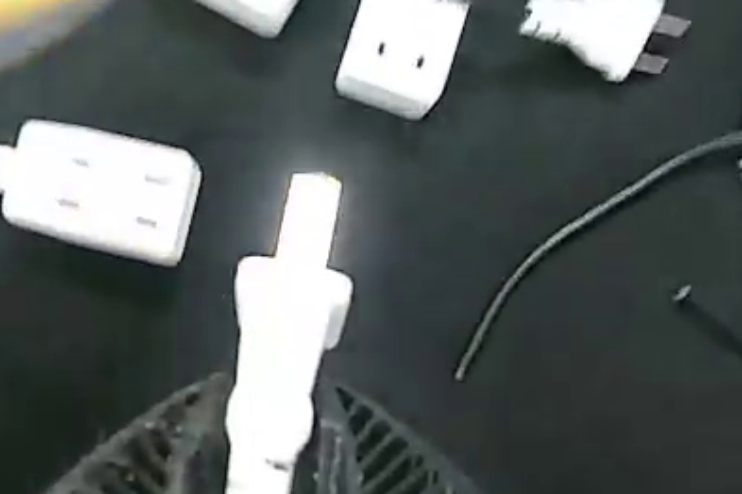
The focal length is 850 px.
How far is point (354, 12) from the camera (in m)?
0.264
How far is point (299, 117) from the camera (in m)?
0.262
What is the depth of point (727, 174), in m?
0.272
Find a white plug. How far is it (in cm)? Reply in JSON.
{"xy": [74, 183], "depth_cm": 23.5}
